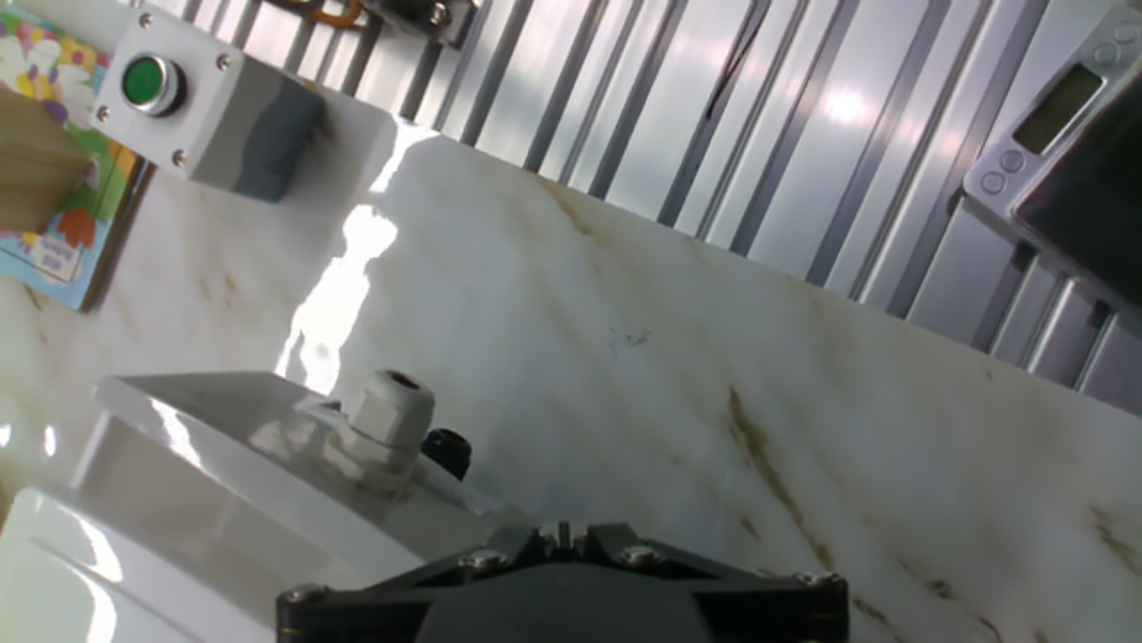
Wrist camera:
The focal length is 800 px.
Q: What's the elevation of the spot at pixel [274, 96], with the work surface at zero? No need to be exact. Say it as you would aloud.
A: four centimetres
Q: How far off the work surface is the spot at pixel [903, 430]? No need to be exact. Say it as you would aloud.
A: zero centimetres
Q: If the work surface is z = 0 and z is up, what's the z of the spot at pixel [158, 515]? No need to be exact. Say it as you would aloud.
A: eighteen centimetres
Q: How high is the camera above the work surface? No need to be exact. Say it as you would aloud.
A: forty-one centimetres
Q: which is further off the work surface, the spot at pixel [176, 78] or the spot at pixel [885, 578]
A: the spot at pixel [176, 78]
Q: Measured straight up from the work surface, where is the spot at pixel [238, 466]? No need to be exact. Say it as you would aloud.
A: nineteen centimetres
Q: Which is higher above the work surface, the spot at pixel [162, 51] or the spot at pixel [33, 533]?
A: the spot at pixel [33, 533]
